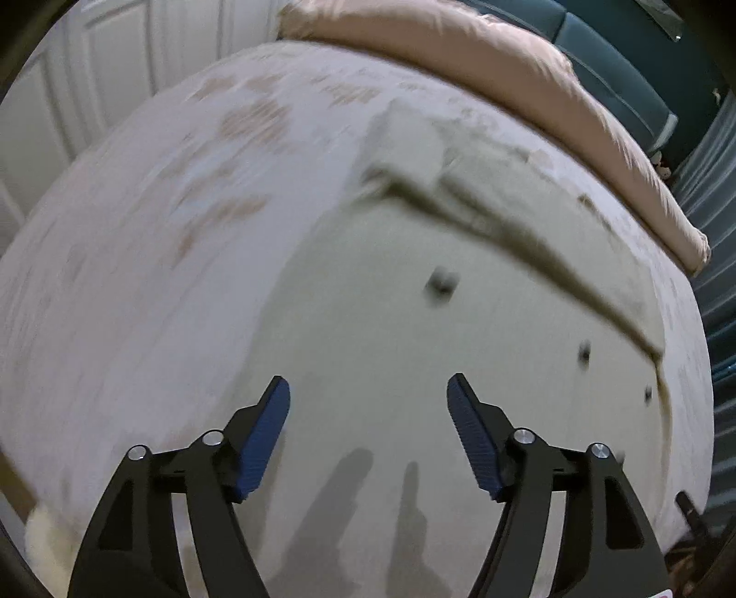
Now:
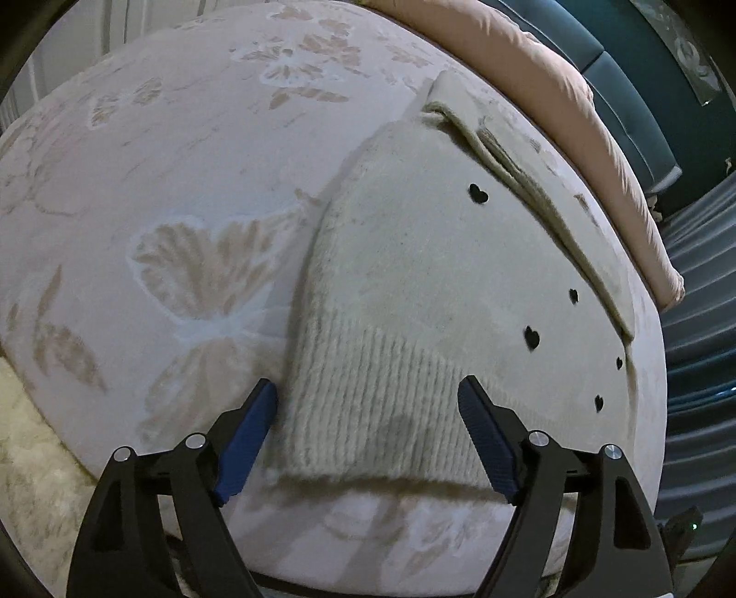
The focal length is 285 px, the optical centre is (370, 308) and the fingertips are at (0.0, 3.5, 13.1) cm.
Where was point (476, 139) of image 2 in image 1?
[434, 198]
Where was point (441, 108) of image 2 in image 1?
[384, 170]
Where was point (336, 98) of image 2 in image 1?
[252, 208]
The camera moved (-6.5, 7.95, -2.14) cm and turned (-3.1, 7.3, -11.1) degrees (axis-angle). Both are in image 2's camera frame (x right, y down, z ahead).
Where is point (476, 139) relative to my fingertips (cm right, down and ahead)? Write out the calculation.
In image 1: (434, 198)
Lens distortion: too large to triangulate
Estimated depth ≈ 23.8 cm
Right of the camera ≈ 10.8 cm
Down from the camera ≈ -17.1 cm
Offset = (right, down, depth) − fingertips = (10.8, -17.1, 23.8) − (0.0, 3.5, 13.1) = (10.8, -20.6, 10.7) cm
Between the fingers? no
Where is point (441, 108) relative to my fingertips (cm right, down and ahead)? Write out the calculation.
In image 1: (384, 170)
Lens distortion: too large to triangulate
Estimated depth ≈ 22.7 cm
Right of the camera ≈ 7.1 cm
Down from the camera ≈ -19.9 cm
Offset = (right, down, depth) − fingertips = (7.1, -19.9, 22.7) − (0.0, 3.5, 13.1) = (7.1, -23.4, 9.6) cm
Between the fingers? no
